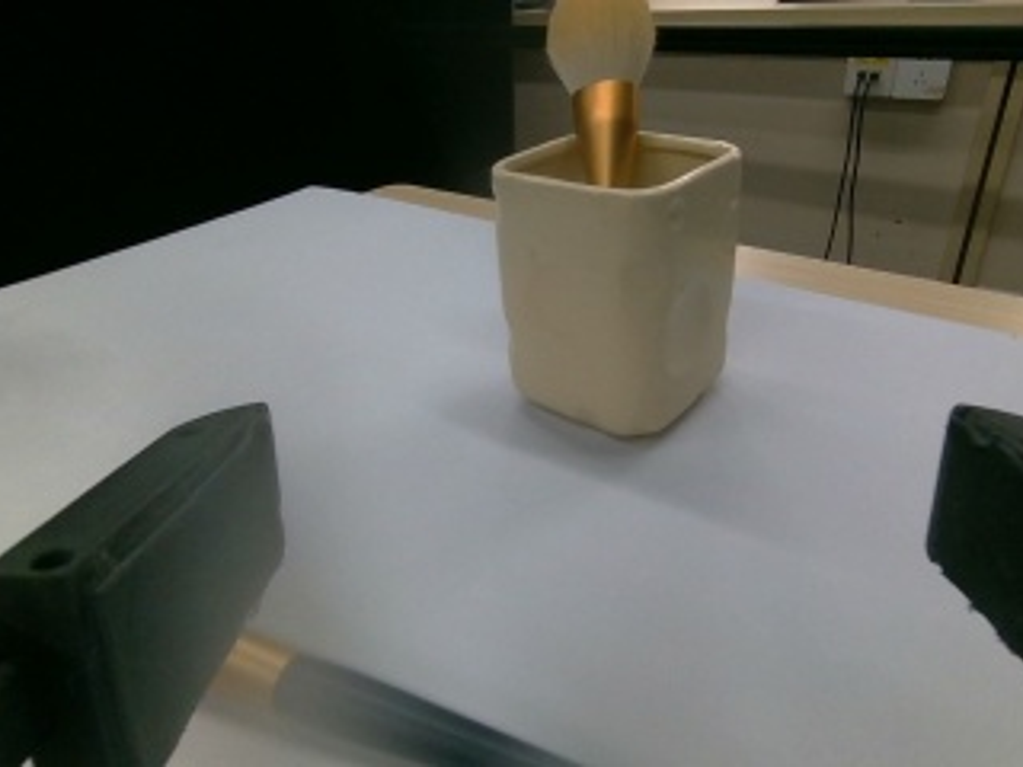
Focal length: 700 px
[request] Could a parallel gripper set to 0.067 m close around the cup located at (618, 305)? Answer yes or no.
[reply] No
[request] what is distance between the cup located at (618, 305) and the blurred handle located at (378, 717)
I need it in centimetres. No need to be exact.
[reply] About 16 cm
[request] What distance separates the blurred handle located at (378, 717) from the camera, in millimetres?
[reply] About 182 mm
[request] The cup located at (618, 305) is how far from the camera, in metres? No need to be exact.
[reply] About 0.26 m
